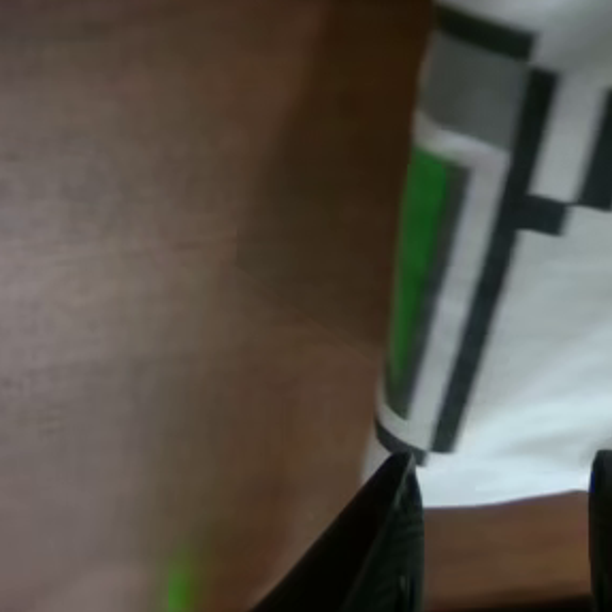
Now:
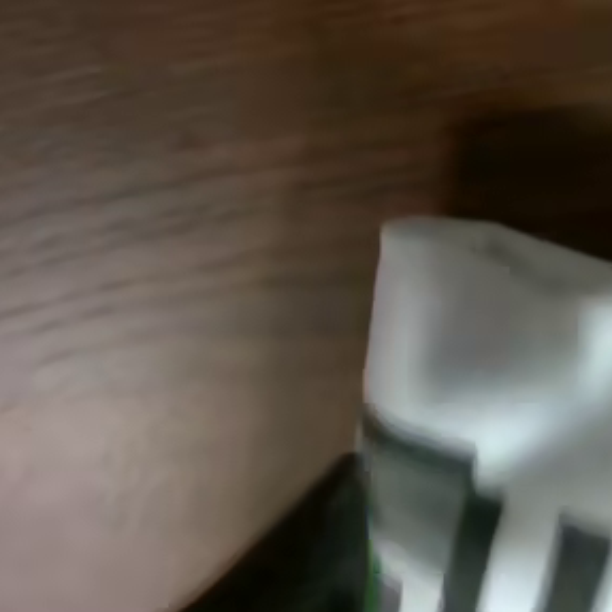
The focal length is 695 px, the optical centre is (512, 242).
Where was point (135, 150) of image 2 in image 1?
out of view
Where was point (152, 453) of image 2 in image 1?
[219, 119]
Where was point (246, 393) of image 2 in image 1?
[305, 60]
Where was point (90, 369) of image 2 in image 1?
[169, 31]
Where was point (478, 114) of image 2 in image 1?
out of view
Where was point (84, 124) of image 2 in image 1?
out of view
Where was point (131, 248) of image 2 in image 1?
out of view
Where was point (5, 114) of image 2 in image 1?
out of view
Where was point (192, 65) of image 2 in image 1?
out of view
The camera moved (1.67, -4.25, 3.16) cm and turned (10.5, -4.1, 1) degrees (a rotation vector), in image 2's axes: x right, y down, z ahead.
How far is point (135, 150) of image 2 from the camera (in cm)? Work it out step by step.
Match in image 1: out of view, so can't triangulate
Depth by eye ≈ 11.7 cm
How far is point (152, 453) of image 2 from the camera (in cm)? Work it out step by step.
Match in image 1: (219, 119)
Lens distortion: small
Without the rotation = (219, 119) rotated by (-10.5, 4.1, -1) degrees = (279, 254)
Parallax in y = 254 - 453 = -199 px
Pixels from centre = 254 - 242 = 12 px
Depth = (focal length × move down - pixels from centre × move ahead) / parallax = (695 × (-4.25) - 12 × 3.16) / (-199) = (-2953.75 - 37.92) / (-199) = -2991.67 / (-199) = 15.0 cm
